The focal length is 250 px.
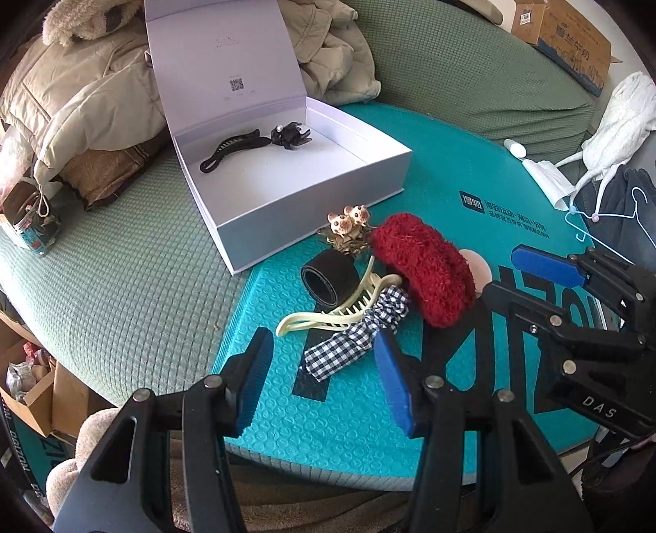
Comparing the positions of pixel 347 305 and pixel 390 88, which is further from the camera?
pixel 390 88

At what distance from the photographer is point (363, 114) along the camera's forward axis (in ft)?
1.440

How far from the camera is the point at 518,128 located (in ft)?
1.537

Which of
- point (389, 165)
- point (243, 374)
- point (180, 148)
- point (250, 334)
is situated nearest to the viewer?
point (243, 374)

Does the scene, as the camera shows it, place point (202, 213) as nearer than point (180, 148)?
Yes

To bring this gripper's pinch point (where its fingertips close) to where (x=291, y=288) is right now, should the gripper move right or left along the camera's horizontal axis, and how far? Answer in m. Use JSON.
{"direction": "left", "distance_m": 0.028}

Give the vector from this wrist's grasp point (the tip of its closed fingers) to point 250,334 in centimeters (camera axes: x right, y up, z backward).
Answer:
(-5.7, -2.0, -5.6)

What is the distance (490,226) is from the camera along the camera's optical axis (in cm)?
28.9

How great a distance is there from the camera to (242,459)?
0.136m

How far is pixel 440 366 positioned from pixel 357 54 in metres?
0.633

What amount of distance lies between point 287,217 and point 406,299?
119 millimetres

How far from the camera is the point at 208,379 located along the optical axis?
7.4cm

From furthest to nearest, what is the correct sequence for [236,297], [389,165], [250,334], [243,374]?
[389,165], [236,297], [250,334], [243,374]

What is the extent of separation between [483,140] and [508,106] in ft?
0.518

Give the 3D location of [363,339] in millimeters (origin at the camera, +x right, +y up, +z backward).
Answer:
(27, -51, -165)

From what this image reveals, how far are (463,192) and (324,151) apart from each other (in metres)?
0.215

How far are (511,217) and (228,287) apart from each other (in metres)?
0.397

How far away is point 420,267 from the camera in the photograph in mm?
175

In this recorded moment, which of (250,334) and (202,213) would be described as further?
(202,213)

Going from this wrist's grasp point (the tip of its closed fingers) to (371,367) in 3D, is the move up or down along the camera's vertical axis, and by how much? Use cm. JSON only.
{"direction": "down", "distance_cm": 4.5}

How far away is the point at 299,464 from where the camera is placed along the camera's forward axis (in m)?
0.137

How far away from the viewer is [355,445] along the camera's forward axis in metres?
0.145

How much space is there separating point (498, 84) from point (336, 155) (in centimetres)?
52.0

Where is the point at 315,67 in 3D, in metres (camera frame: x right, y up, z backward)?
(-0.016, 0.370, -0.367)

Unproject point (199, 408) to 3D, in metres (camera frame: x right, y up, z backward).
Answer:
(-0.038, -0.044, -0.060)

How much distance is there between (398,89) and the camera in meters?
0.507

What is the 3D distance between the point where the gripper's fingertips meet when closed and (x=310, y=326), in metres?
0.056
